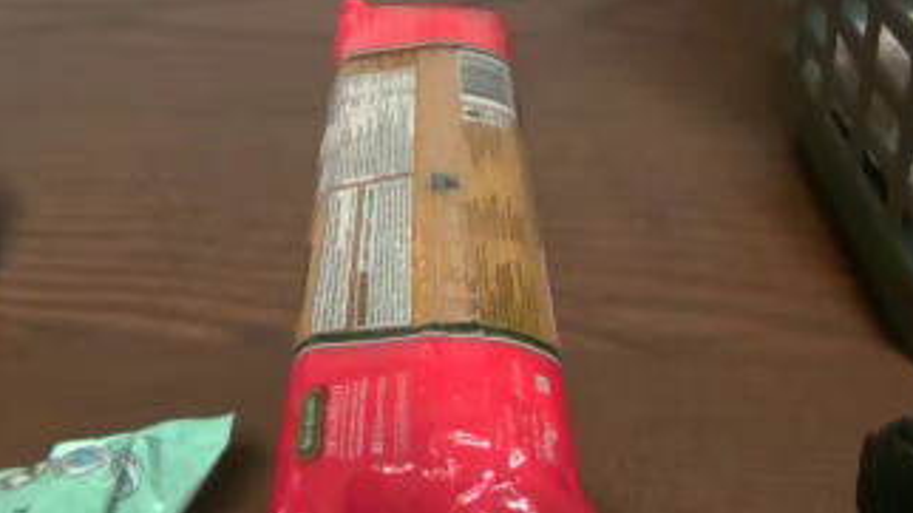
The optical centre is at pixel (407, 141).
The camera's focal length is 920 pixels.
1. camera frame (x right, y down, z forward): where is the red pasta package relative to the fingertip point, in millimetres?
(7, 60, 149)
